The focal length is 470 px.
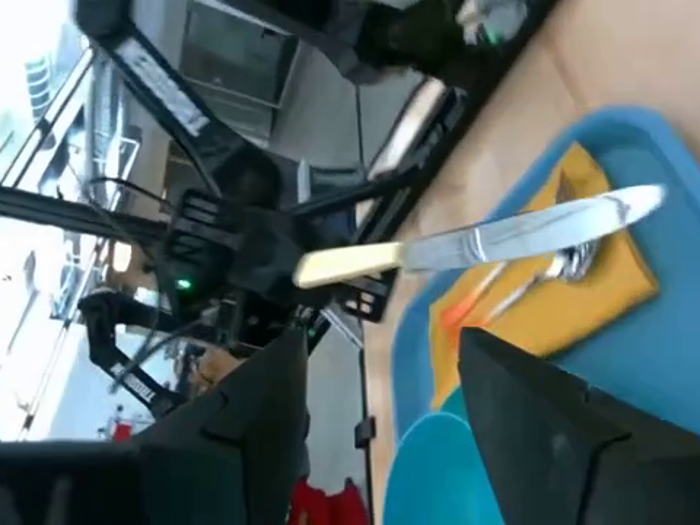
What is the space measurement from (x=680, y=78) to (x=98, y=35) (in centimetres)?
43.1

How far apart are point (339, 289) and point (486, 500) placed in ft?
0.617

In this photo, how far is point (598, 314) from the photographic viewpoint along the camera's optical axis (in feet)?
0.977

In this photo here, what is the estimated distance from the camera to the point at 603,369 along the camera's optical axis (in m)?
0.297

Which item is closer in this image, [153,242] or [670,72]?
[670,72]

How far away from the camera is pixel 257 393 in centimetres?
7.2

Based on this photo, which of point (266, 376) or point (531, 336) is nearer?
point (266, 376)

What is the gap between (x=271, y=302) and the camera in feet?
1.229

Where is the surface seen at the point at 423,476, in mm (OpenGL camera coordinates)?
(53, -156, -343)

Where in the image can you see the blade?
(540, 225)

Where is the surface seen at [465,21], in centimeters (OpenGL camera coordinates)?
(11.7, 24.4, -48.1)

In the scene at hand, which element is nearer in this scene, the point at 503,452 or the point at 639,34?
the point at 503,452

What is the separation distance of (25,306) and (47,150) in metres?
1.155

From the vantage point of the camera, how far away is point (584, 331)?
0.307 m

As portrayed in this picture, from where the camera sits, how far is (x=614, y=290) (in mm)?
288

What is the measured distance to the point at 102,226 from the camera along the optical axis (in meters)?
0.623

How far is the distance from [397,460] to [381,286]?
13.2 centimetres

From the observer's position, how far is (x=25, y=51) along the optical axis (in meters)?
3.445
